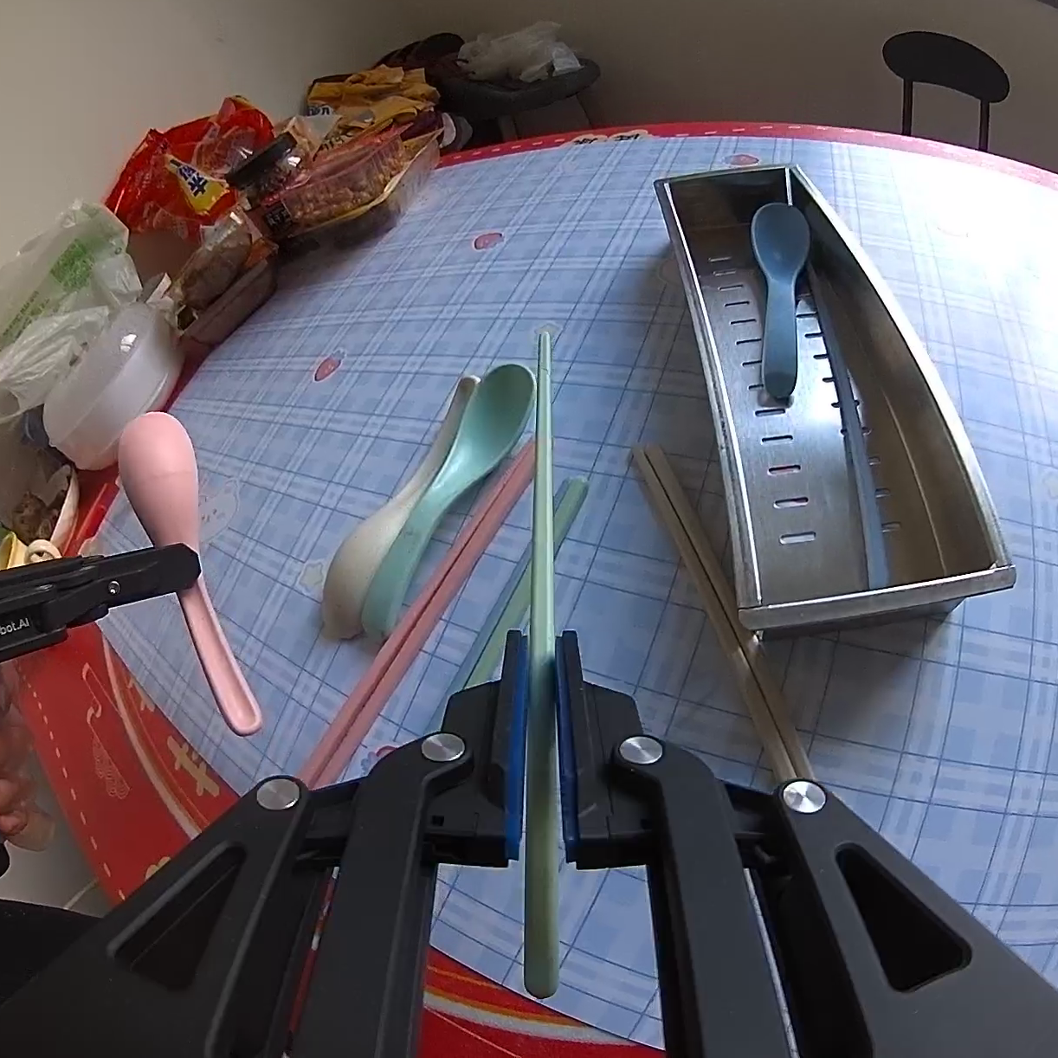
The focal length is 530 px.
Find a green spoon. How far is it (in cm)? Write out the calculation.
Position in the image: (499, 407)
Endpoints: (374, 639), (523, 365)
Span in the image = sqrt((523 - 374)^2 + (639 - 365)^2) = 312 px
True span ≈ 14.9 cm
Depth = focal length * true span / span in the image = 530 * 14.9 / 312 = 25.3 cm
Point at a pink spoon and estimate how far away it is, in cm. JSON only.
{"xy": [158, 474], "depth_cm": 18.0}
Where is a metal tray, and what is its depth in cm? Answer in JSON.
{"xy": [789, 477], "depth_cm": 20.5}
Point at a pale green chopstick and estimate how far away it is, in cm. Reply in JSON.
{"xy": [543, 782], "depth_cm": 9.7}
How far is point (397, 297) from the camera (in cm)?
38.8
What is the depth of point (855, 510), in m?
0.188
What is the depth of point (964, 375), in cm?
19.6
